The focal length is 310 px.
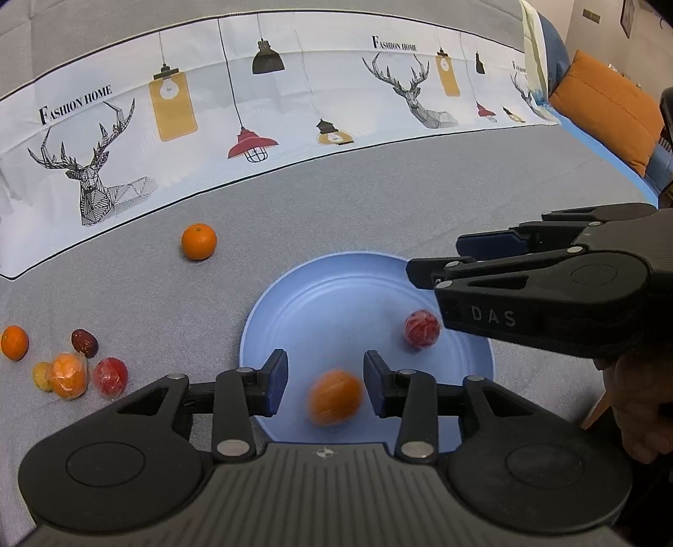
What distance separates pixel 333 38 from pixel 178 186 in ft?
1.294

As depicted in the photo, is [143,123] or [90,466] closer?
[90,466]

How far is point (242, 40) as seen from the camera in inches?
15.29

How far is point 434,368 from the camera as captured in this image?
243mm

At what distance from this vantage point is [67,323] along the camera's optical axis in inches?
9.49

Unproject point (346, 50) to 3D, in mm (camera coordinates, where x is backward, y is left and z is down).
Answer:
(-478, -36, -440)

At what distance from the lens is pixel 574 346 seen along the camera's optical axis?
0.239ft

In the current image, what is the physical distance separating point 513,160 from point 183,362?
0.648 metres

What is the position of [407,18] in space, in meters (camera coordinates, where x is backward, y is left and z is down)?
(-0.499, -0.180, -0.590)

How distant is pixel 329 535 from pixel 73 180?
525 millimetres

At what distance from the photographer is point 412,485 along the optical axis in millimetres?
49

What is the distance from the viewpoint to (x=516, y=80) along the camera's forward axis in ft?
2.444

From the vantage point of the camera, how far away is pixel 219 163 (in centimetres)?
41.5

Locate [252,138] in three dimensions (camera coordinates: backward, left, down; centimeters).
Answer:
(-44.0, 11.6, -22.1)

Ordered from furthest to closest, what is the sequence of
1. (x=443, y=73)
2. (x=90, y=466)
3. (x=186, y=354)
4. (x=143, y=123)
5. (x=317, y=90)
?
(x=443, y=73) → (x=317, y=90) → (x=143, y=123) → (x=186, y=354) → (x=90, y=466)

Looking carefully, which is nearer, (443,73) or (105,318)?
(105,318)

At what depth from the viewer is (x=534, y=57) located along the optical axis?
2.514 feet

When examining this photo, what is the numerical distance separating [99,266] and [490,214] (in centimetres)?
50.8

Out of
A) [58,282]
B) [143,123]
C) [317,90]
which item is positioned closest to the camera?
[58,282]

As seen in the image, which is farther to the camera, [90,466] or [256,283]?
[256,283]

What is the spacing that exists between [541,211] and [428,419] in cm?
49.0

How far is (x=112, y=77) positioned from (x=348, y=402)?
0.535 m

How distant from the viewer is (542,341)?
3.37 inches
